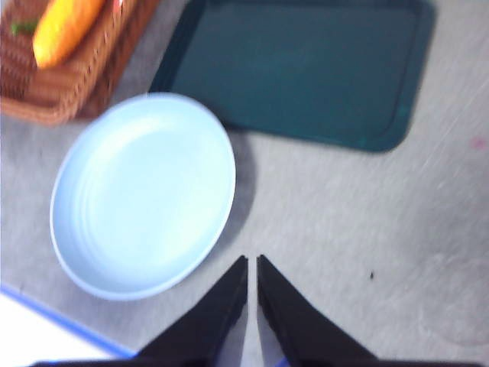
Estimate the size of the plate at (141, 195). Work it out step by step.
Physical size ≈ 19.7 cm
Edge pixels: (90, 293), (193, 100)
Size in pixels = sqrt((193 - 90)^2 + (293 - 100)^2) = 219 px
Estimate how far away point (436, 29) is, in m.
0.31
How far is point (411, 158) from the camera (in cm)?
27.8
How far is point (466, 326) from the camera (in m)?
0.23
